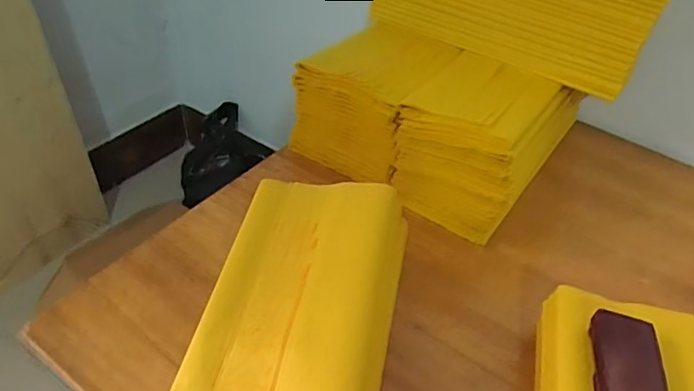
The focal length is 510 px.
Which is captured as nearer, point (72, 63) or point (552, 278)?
point (552, 278)

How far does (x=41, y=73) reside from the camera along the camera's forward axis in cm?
90.6

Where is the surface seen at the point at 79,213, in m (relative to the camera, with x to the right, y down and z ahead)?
(-0.537, 0.037, 1.038)

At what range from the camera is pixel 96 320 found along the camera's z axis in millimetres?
449

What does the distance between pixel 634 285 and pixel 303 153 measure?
38.6 cm

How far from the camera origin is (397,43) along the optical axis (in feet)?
2.060

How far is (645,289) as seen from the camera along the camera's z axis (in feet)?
1.648

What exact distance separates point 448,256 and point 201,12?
3.200 ft

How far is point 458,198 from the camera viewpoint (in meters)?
0.537

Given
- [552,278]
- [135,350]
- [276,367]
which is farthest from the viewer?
[552,278]

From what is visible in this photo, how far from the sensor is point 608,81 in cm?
55.1

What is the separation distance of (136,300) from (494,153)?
1.160 ft

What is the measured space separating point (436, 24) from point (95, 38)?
2.529ft

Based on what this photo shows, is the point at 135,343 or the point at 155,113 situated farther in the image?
the point at 155,113

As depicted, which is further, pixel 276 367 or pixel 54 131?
pixel 54 131

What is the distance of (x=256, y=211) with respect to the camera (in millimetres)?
440

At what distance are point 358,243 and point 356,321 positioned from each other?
0.225 ft

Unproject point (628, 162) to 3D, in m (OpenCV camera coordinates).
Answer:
(0.373, -0.043, 0.678)

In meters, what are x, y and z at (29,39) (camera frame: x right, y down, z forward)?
(-0.531, -0.260, 0.863)

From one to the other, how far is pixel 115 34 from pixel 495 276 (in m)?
0.971

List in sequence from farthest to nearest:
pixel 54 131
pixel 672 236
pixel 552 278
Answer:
1. pixel 54 131
2. pixel 672 236
3. pixel 552 278

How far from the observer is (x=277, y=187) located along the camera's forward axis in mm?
455

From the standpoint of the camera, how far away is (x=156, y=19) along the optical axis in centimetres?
117.0
